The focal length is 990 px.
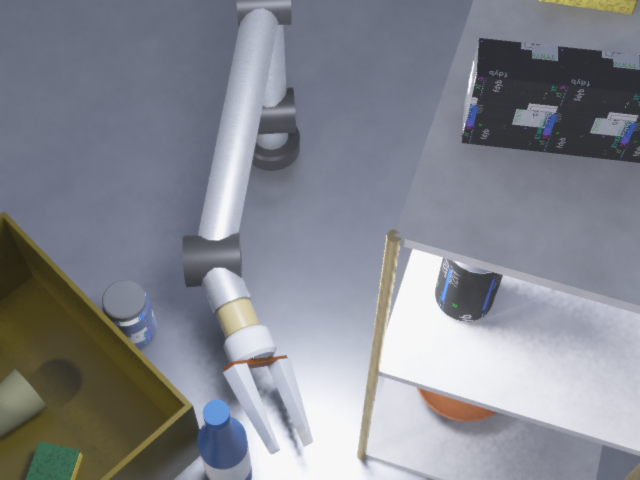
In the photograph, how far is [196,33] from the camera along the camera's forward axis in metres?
1.69

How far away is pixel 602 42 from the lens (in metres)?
0.93

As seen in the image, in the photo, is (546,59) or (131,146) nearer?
(546,59)

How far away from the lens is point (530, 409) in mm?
1045

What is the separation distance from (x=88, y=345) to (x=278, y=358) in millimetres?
293

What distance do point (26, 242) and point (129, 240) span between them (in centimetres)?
21.4

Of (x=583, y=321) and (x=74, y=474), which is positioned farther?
(x=74, y=474)

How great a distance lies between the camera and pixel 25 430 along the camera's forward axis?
133.3cm

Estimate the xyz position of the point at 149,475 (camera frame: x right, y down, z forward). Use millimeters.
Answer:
(-211, 291, 1224)

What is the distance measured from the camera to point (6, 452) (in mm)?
1317

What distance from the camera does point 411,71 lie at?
1655mm

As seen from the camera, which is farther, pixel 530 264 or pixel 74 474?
pixel 74 474

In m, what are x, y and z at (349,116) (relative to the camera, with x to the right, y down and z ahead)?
(0.048, -0.201, 1.607)

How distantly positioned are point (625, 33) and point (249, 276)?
2.298ft

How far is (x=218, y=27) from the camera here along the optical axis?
66.90 inches

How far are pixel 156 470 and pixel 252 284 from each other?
0.33 m

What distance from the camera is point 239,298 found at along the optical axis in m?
1.28

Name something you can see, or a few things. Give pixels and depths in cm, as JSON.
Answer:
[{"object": "jar", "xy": [130, 311], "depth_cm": 131.0}]
